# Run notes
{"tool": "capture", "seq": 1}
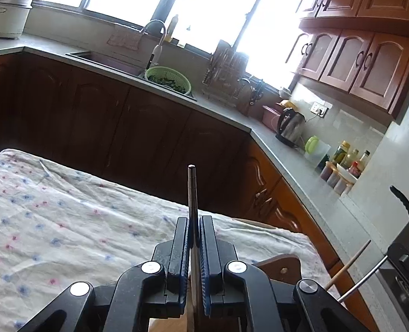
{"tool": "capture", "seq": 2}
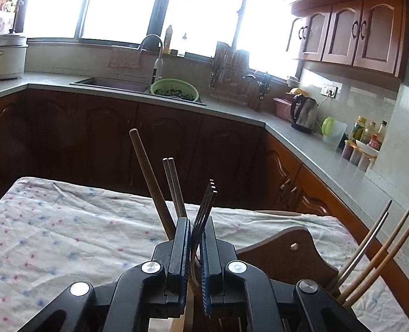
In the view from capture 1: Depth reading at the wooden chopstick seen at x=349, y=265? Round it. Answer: 19cm
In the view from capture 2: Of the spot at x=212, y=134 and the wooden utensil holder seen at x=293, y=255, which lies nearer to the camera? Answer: the wooden utensil holder seen at x=293, y=255
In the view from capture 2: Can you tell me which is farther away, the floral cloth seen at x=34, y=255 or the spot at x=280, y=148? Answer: the spot at x=280, y=148
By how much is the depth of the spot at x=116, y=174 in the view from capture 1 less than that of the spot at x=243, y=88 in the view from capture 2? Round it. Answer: 22cm
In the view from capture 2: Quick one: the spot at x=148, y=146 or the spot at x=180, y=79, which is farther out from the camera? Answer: the spot at x=180, y=79
